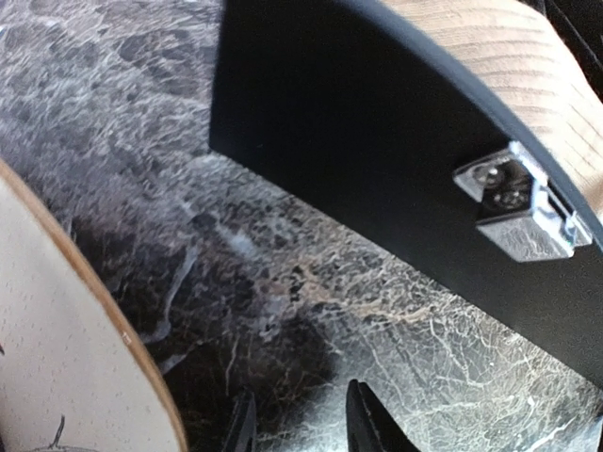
Comparing the spot at pixel [408, 333] and the spot at pixel [534, 208], the smaller distance from the camera belongs to the spot at pixel [534, 208].
From where the picture was taken, the spot at pixel [123, 143] is about 9.5 centimeters away.
Measured point to point, the spot at pixel [330, 149] and the spot at pixel [421, 427] are 11.9 centimeters apart.
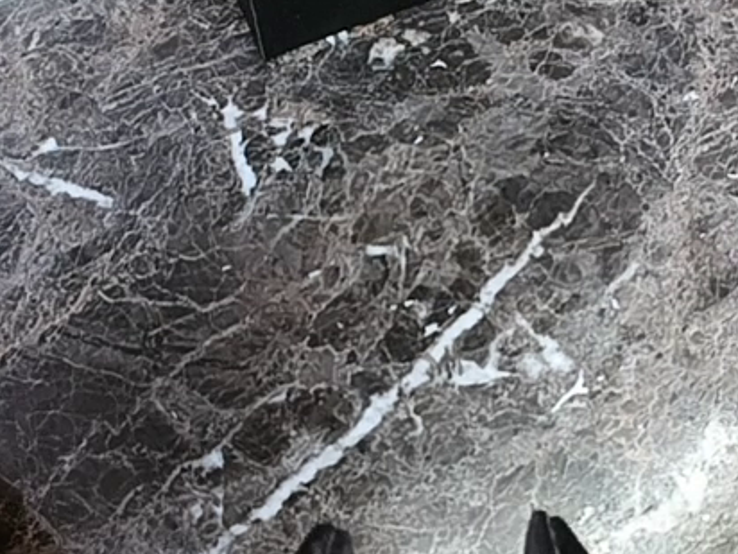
From where the picture was taken, the spot at pixel [72, 325] is about 21.1 centimeters away.
Measured point to point, the spot at pixel [122, 484] and the spot at pixel [509, 248] are 16.4 centimeters apart.
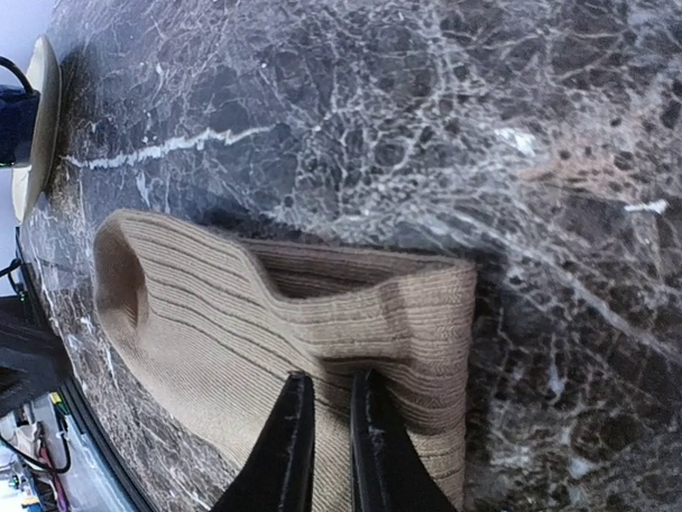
From where the picture was taken, the spot at pixel [43, 158] is about 25.6 centimeters away.
Measured point to point, the spot at pixel [388, 28] and the spot at pixel [16, 354] are 15.0 centimeters apart.
